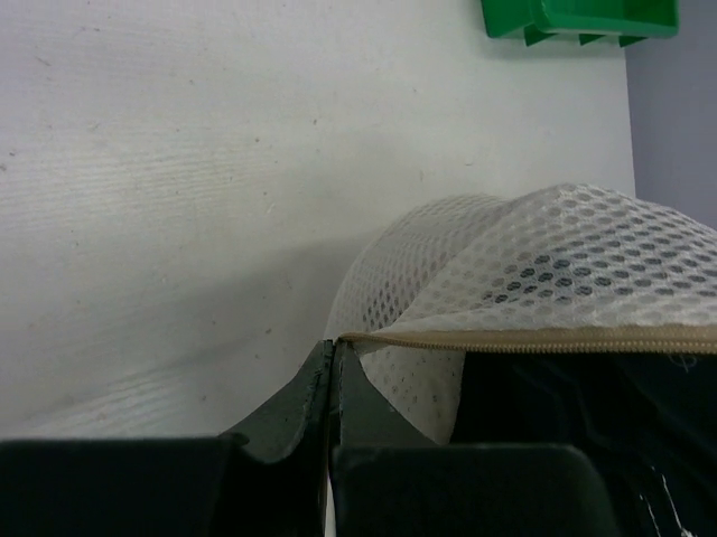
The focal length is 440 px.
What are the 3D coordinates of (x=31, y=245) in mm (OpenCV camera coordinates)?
(-143, -11, 184)

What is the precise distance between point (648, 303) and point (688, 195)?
2.189 feet

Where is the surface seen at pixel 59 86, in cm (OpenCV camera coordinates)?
(-13.5, -8.2, 19.1)

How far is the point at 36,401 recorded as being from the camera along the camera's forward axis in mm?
185

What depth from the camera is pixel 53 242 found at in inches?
7.45

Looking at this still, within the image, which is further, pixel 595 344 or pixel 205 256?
pixel 205 256

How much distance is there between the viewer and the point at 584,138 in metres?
0.525

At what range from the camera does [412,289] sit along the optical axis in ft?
0.529

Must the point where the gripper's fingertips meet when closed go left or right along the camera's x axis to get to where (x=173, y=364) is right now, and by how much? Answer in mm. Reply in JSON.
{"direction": "left", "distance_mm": 90}

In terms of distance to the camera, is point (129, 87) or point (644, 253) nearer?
point (644, 253)

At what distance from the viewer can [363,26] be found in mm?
304

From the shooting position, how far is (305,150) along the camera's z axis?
0.273 metres

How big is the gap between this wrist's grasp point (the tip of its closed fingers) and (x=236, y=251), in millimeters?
120

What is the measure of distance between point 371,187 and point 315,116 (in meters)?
0.061

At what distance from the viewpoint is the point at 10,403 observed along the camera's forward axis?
180 mm

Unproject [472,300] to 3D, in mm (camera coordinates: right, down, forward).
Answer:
(32, 9, 132)

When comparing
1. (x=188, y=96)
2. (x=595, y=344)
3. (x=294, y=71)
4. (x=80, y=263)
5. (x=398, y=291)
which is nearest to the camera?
(x=595, y=344)

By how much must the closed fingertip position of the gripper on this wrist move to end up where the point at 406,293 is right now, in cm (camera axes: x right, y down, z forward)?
(2.3, -1.6, 1.4)

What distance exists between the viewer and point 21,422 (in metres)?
0.182

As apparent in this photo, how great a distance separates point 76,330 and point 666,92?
2.495ft

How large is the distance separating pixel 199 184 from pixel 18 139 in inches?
3.01

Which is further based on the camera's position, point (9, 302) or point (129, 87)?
point (129, 87)

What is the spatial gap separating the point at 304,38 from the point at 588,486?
295mm

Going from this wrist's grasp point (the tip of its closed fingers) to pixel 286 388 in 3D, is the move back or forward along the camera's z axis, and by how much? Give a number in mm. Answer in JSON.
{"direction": "back", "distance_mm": 49}

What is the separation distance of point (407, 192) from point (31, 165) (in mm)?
228

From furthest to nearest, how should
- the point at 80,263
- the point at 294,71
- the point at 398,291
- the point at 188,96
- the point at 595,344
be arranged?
the point at 294,71, the point at 188,96, the point at 80,263, the point at 398,291, the point at 595,344

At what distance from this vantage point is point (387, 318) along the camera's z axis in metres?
0.164
